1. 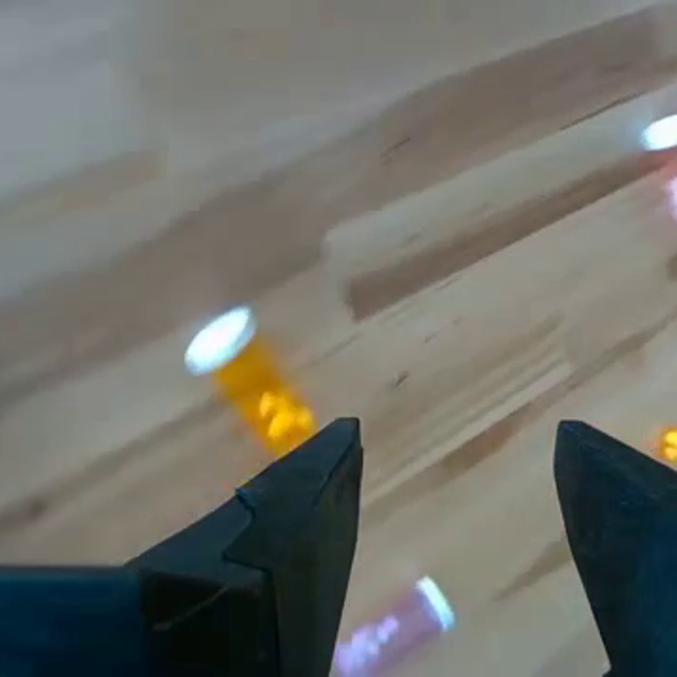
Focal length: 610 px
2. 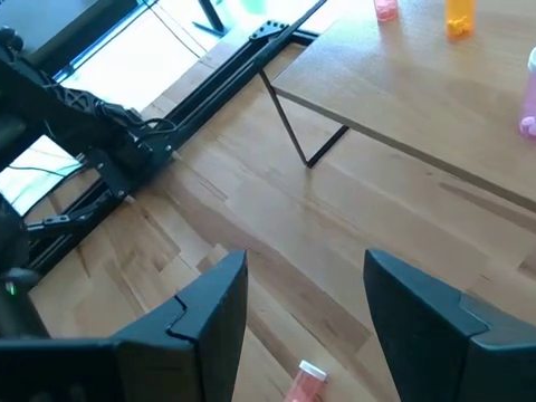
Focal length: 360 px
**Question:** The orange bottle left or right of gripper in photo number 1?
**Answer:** Left.

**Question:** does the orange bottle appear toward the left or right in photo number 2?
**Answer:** Right.

